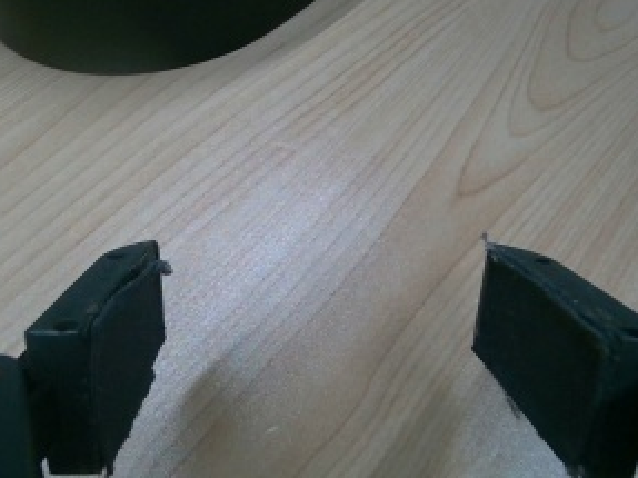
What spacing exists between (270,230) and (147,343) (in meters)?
0.059

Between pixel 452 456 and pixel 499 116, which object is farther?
pixel 499 116

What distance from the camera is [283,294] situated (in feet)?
0.416

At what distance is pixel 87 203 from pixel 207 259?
0.141ft

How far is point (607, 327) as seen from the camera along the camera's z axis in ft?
0.227

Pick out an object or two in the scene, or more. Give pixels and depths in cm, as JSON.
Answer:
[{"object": "tray", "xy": [136, 32], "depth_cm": 15.7}]

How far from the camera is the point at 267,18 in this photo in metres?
0.178

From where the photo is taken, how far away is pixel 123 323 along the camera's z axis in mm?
73

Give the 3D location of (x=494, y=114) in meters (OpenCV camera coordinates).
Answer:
(0.056, -0.040, 0.162)

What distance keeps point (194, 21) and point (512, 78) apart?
0.110m

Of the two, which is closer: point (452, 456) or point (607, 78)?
point (452, 456)

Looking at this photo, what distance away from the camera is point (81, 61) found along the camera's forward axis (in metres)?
0.165

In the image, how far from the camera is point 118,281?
0.249ft

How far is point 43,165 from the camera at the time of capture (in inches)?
5.78

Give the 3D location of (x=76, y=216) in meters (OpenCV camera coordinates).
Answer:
(-0.072, -0.007, 0.137)

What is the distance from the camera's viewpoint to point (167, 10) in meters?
0.154

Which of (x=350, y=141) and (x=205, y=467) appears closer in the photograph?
(x=205, y=467)

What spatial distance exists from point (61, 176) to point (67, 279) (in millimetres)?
37
